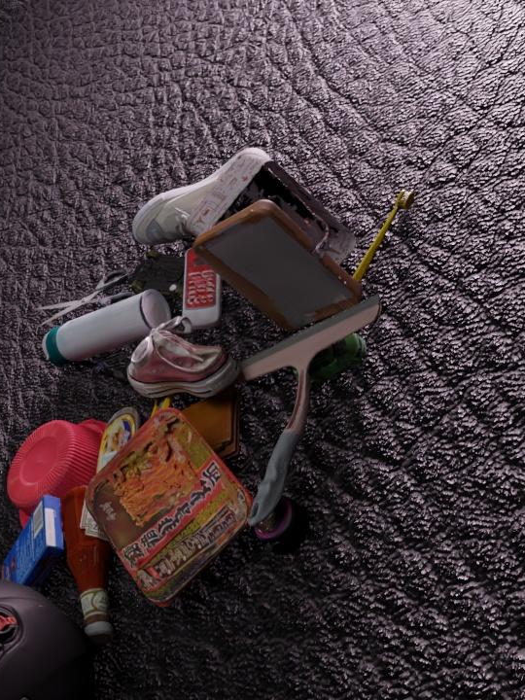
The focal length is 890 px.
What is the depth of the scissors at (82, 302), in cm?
144.8
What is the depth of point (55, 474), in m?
1.227
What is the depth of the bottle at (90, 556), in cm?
110.6
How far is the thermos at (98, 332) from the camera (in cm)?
137.1
